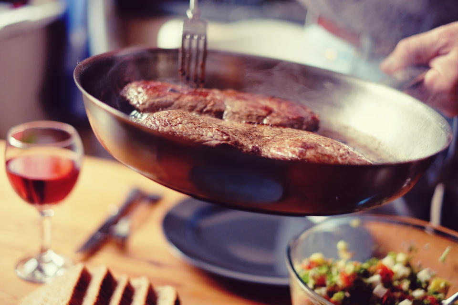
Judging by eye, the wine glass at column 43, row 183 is 68.3 centimetres from the camera.
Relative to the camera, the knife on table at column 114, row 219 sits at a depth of 75.4 centimetres.
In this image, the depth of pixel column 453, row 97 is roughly 63.8 centimetres.
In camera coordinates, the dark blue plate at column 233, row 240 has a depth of 74.6 centimetres.
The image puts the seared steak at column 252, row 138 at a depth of 52.8 centimetres.
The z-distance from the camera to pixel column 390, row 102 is 58.6 centimetres.
